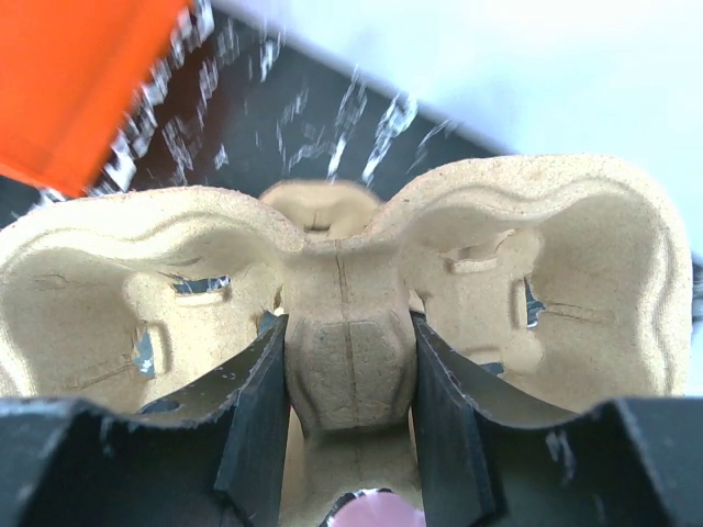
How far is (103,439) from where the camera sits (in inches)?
1.60

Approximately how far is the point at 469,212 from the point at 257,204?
0.189 ft

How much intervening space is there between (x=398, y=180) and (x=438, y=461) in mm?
349

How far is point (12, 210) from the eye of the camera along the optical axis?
358 millimetres

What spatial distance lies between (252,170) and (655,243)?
1.106 ft

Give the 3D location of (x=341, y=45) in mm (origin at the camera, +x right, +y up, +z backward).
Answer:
(-13, 198, -379)

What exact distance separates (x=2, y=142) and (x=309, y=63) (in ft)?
0.846

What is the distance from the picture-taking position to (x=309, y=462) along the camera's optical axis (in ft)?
0.403

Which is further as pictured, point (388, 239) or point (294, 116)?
point (294, 116)

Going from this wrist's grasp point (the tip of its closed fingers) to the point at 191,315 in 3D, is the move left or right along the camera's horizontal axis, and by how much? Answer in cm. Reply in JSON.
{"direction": "left", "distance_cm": 5.7}

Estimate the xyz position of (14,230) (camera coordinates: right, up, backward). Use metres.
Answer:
(-0.089, 0.010, -0.110)

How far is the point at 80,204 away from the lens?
0.110 meters

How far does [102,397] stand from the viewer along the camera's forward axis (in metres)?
0.142

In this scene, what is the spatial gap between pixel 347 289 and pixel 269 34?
37.6 centimetres

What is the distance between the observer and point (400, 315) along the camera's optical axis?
0.385 feet

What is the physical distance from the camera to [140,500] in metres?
0.048

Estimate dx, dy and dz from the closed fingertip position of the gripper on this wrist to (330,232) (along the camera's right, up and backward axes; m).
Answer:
(-0.021, 0.051, -0.226)

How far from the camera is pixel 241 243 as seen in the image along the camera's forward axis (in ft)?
0.412

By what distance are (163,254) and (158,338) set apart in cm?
5.1

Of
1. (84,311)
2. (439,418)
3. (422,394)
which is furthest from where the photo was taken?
(84,311)

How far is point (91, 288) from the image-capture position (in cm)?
14.0

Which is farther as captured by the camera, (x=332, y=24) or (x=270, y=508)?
(x=332, y=24)

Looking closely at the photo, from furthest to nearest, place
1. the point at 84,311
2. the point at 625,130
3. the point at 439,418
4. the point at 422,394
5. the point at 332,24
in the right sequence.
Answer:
the point at 332,24 → the point at 625,130 → the point at 84,311 → the point at 422,394 → the point at 439,418

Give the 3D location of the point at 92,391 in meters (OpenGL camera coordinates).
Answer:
(-0.087, -0.041, -0.140)

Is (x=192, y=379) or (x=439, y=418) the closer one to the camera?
(x=439, y=418)

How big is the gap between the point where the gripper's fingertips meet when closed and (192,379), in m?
0.062

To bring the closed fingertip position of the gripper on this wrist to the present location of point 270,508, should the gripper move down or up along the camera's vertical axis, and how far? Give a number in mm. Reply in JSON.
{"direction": "down", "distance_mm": 38}
